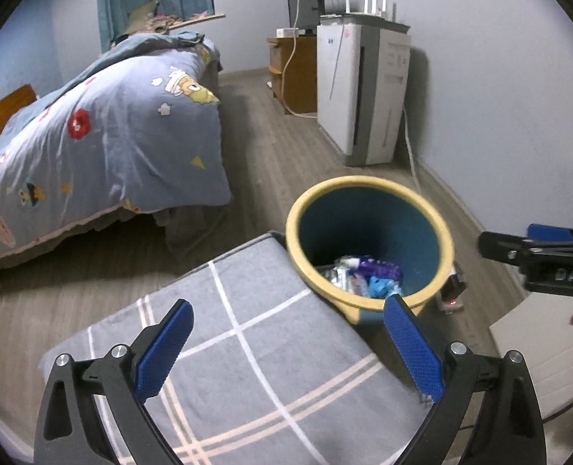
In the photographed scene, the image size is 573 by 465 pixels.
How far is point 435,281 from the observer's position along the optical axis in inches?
10.38

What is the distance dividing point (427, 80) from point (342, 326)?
0.852 metres

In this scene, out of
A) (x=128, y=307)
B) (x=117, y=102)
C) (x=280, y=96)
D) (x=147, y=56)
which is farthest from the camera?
(x=280, y=96)

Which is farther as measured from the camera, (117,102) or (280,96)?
(280,96)

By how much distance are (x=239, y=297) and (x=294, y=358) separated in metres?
0.110

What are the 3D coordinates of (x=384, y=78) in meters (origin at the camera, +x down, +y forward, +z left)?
(-0.531, 0.637, -0.335)

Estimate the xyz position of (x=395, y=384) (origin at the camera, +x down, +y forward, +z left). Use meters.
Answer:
(0.175, 0.210, -0.125)

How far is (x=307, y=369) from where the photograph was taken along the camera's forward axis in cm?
23.8

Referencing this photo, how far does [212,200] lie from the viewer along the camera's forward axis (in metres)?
0.540

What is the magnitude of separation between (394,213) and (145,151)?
51.9 cm

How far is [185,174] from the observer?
0.470m

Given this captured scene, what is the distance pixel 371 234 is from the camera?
18.73 inches

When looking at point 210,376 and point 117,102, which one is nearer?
point 210,376

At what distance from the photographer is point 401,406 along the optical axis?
0.191 m

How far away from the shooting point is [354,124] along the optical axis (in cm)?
76.9

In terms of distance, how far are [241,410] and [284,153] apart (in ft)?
3.134

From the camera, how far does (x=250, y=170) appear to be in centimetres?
92.0

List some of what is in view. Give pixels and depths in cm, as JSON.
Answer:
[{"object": "grey plaid cushion", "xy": [251, 365], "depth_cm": 24.6}]
